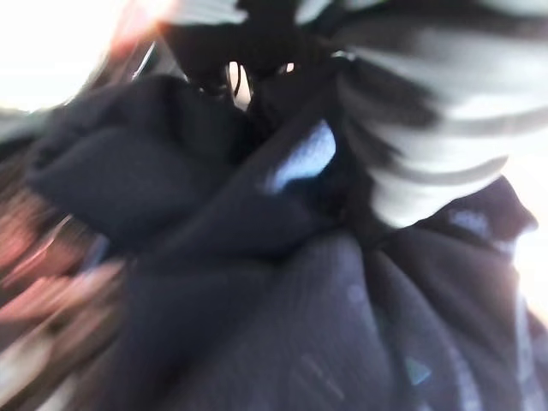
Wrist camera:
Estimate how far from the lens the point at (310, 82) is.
Roughly 3.2 in.

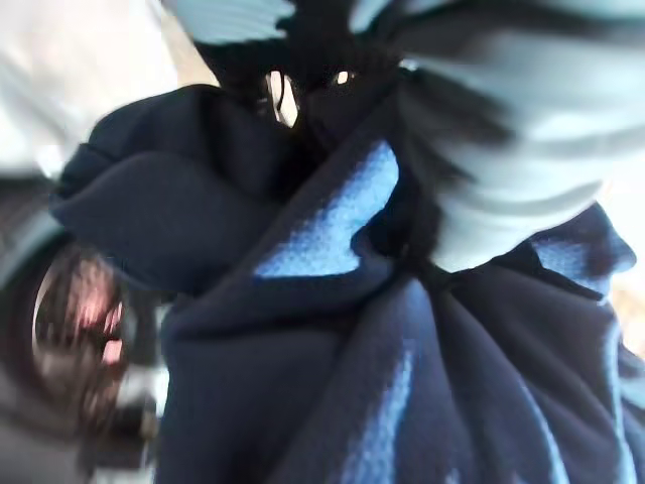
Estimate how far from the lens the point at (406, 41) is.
Roughly 1.9 in.

